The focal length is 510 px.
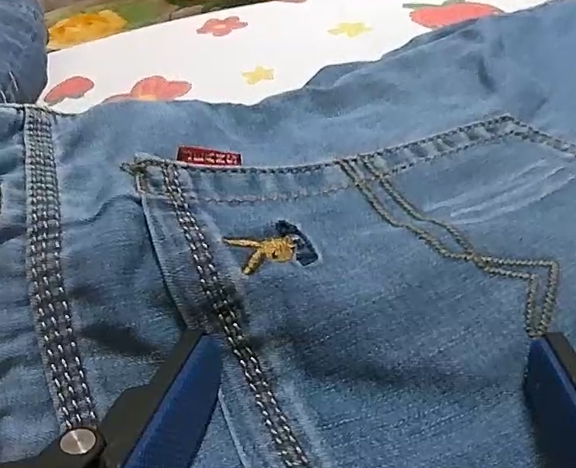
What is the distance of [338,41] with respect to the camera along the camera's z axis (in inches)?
11.62

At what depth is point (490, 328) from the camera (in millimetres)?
111

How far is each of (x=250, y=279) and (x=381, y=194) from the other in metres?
0.052

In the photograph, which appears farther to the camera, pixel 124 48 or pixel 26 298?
pixel 124 48

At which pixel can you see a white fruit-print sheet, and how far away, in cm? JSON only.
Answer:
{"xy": [255, 56], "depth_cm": 28.9}

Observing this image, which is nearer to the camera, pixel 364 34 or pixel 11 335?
pixel 11 335

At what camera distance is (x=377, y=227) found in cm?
13.9

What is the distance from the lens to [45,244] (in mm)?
122

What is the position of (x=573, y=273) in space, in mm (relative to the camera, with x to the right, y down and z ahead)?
(75, 11, 121)

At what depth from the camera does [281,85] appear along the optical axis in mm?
262

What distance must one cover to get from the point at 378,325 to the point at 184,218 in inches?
2.28

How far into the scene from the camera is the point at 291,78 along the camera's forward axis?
0.266m

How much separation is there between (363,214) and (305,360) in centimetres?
5.2

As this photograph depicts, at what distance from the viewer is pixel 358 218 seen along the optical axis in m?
0.142

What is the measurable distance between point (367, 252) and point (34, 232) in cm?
8.8

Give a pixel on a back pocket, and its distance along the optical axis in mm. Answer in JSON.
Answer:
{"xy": [469, 254], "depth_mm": 129}

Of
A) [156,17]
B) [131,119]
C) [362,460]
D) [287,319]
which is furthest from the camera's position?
[156,17]

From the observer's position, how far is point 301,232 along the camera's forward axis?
0.447 feet

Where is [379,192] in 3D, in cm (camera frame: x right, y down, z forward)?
(2.7, -1.3, 15.2)
